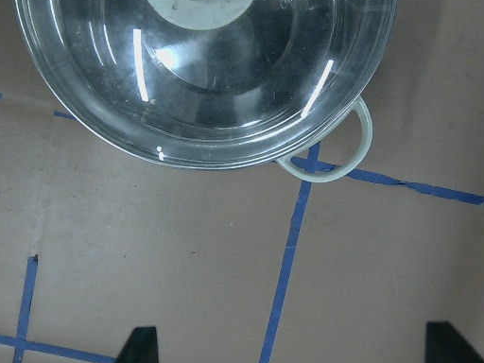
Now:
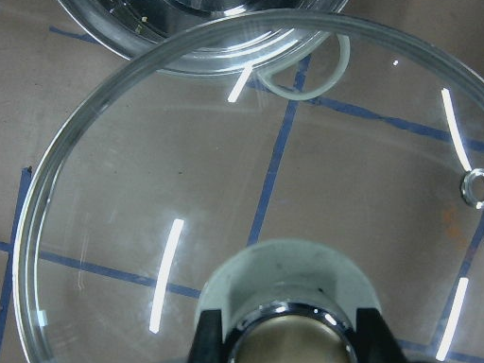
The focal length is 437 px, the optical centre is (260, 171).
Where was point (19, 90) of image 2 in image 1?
[24, 176]
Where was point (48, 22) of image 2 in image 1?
[53, 106]
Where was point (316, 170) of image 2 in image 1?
[338, 242]
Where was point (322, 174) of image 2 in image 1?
[345, 246]
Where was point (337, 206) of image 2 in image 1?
[362, 279]
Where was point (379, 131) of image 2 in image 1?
[402, 198]
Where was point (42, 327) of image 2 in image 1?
out of view
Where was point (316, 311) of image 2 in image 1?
moved
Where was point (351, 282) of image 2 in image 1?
moved
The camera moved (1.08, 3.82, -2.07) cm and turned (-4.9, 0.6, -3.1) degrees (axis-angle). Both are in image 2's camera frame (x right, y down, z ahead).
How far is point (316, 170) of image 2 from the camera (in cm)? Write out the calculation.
In image 1: (338, 242)
Lens distortion: small
Without the rotation = (338, 242) rotated by (4.9, -0.6, 3.1) degrees = (330, 208)
Parallax in y = 208 − 170 = 38 px
Pixels from centre = 208 − 171 = 37 px
Depth = (focal length × move down − pixels from centre × move ahead) ÷ parallax = (437 × 3.82 − 37 × (-2.07)) ÷ 38 = (1669.34 − (-76.59)) ÷ 38 = 1745.93 ÷ 38 = 45.9 cm
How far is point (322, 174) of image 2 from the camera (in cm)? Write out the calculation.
In image 1: (345, 246)
Lens distortion: small
Without the rotation = (345, 246) rotated by (4.9, -0.6, 3.1) degrees = (336, 212)
Parallax in y = 212 − 174 = 38 px
Pixels from centre = 212 − 171 = 41 px
Depth = (focal length × move down − pixels from centre × move ahead) ÷ parallax = (437 × 3.82 − 41 × (-2.07)) ÷ 38 = (1669.34 − (-84.87)) ÷ 38 = 1754.21 ÷ 38 = 46.2 cm
